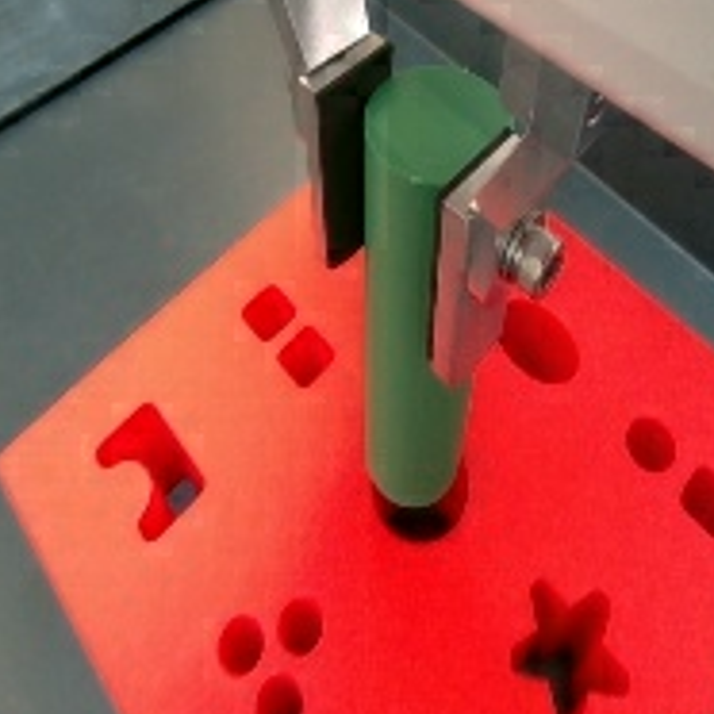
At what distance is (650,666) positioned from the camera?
0.184m

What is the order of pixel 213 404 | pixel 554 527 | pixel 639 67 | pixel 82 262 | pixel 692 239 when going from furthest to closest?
pixel 82 262
pixel 692 239
pixel 213 404
pixel 554 527
pixel 639 67

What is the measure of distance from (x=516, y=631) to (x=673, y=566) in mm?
58

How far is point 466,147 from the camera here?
0.126 meters

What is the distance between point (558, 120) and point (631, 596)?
0.142 meters

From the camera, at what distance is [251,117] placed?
0.395m

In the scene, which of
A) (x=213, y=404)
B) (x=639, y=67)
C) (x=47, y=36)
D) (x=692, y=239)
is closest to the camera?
(x=639, y=67)

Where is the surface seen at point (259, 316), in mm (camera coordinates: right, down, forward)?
(-43, -13, 267)

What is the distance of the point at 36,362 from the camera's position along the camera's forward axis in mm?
317

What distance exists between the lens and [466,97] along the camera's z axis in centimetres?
13.5

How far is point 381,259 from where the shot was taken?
0.459ft

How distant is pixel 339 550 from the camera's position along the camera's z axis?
0.684 ft

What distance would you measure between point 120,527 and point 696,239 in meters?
0.302

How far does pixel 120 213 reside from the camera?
0.363m

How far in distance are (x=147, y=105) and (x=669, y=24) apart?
39.5 cm

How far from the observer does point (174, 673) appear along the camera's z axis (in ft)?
0.632

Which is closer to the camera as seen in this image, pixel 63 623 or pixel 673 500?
pixel 673 500

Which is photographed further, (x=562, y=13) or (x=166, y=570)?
(x=166, y=570)

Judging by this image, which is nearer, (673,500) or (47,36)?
(673,500)

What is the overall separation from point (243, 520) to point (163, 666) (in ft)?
0.147

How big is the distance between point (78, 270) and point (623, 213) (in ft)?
1.019

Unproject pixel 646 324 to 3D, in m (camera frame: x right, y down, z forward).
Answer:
(0.120, -0.010, 0.244)

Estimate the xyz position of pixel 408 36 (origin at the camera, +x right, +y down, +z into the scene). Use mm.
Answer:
(36, -165, 420)
